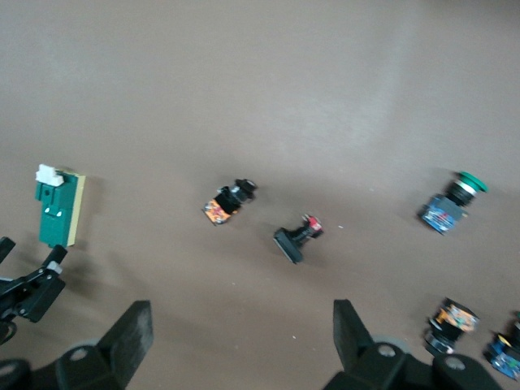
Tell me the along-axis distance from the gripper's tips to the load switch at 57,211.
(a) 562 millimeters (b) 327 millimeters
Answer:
b
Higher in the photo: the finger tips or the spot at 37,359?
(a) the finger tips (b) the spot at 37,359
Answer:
a
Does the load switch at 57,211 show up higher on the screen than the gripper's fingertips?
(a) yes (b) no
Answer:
a
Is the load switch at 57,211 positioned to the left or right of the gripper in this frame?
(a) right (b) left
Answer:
b
